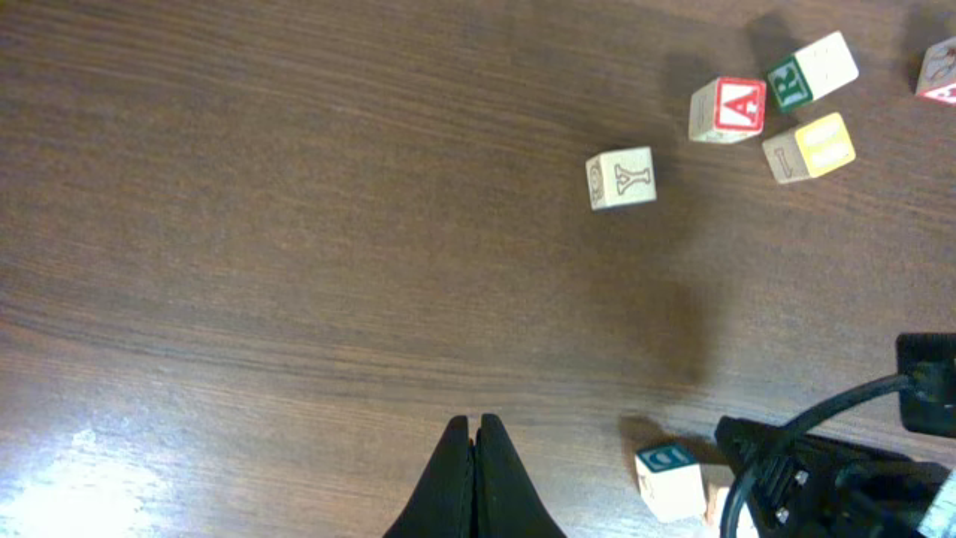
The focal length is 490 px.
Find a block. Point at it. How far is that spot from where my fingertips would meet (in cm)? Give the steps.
Where the fingertips would meet: pixel (474, 441), depth: about 9.5 cm
Block: pixel (619, 169), depth: about 27.7 cm
Ahead = object depth - fingertip depth = 27.7 - 9.5 = 18.2 cm
Right of the fingertips: about 8.1 cm
Down from the fingertips: about -9.1 cm
Straight-line distance = sqrt(ahead^2 + right^2 + down^2) = sqrt(18.2^2 + 8.1^2 + (-9.1)^2) = 21.9 cm
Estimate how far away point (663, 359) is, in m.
0.315
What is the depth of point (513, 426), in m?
0.311
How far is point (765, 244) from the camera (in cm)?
31.6
